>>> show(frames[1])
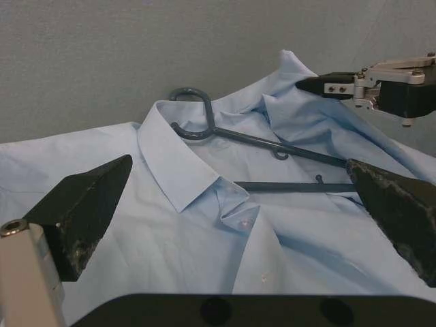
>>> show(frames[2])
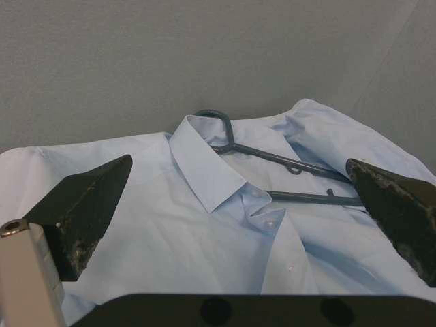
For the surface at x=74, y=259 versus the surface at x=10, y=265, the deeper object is the surface at x=74, y=259.
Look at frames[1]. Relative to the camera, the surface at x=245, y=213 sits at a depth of 8.2 inches.
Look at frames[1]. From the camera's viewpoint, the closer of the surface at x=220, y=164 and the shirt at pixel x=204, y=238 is the shirt at pixel x=204, y=238.
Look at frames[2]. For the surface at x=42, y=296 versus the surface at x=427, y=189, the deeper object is the surface at x=427, y=189.
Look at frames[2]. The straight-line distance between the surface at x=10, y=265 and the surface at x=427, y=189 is 6.8 inches.
